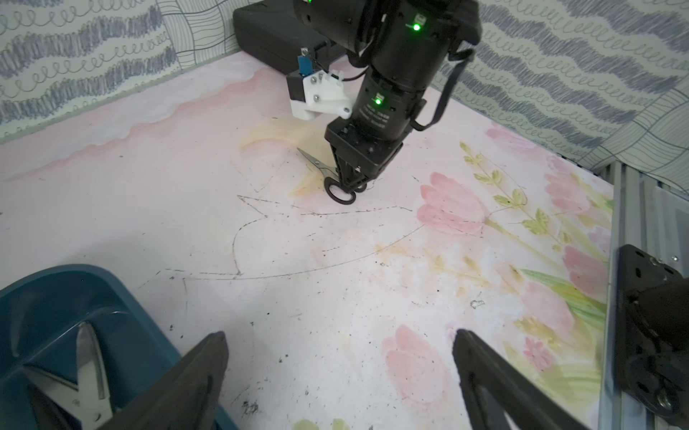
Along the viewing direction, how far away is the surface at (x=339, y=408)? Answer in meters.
around 0.210 meters
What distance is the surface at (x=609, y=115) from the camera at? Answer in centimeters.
around 42.7 centimeters
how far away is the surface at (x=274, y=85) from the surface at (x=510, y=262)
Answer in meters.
around 0.459 meters
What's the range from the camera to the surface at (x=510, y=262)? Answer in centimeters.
around 31.1 centimeters
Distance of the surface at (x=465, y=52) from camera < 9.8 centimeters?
no
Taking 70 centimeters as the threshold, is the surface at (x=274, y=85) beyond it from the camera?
no
